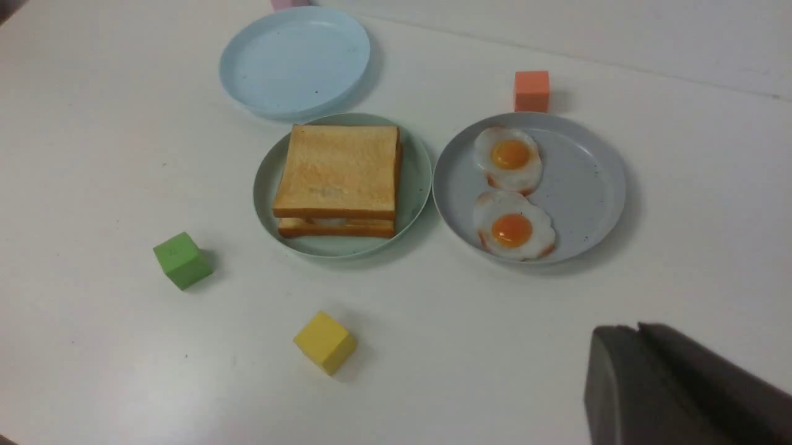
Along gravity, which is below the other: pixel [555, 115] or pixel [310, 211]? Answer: pixel [555, 115]
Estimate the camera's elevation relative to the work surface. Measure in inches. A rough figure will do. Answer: 19
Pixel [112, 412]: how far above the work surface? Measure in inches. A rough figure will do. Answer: 0
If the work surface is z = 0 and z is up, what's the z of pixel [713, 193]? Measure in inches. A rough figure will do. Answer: 0
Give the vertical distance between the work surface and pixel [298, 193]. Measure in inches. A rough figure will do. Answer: 2
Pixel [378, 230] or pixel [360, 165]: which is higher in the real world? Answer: pixel [360, 165]
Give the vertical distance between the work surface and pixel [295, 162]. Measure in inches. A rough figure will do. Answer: 2
